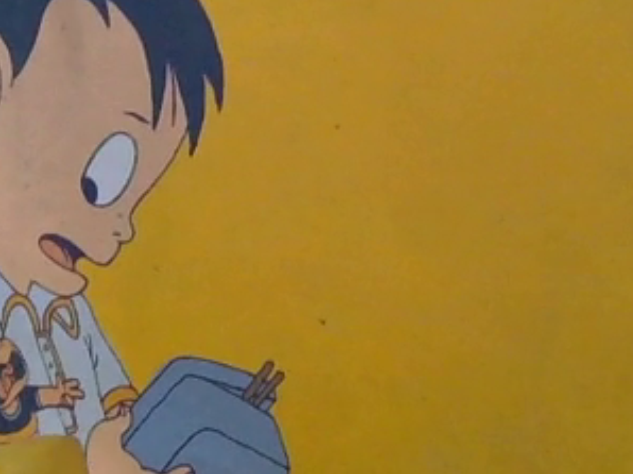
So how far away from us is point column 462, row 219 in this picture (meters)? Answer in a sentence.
Point column 462, row 219 sits 0.101 metres from the camera.
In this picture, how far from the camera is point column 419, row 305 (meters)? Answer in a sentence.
The range from the camera to point column 419, row 305 is 0.105 metres.
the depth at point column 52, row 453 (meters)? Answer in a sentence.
The distance between the lens and point column 52, row 453 is 0.091 metres.
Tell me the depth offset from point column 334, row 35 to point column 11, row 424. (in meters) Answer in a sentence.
The additional distance from the camera to point column 11, row 424, beyond point column 334, row 35, is 0.033 metres.
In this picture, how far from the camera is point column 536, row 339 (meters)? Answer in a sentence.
The estimated depth of point column 536, row 339 from the camera is 0.098 metres.
